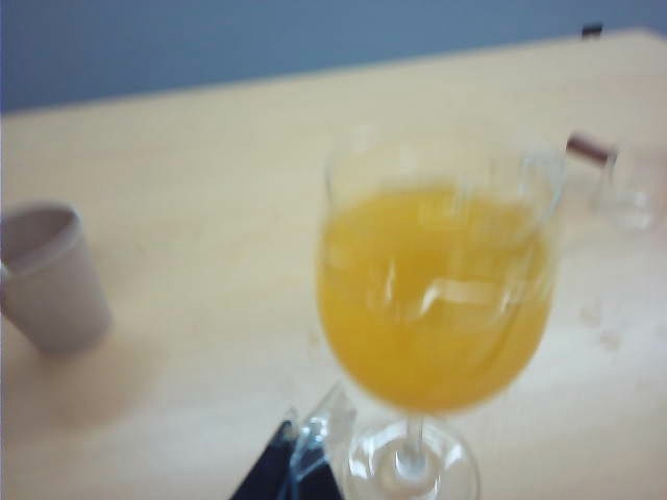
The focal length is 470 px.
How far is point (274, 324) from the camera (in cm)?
34.4
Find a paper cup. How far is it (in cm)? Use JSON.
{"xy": [53, 277], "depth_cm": 29.4}
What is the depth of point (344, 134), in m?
0.571
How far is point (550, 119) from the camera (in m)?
0.573
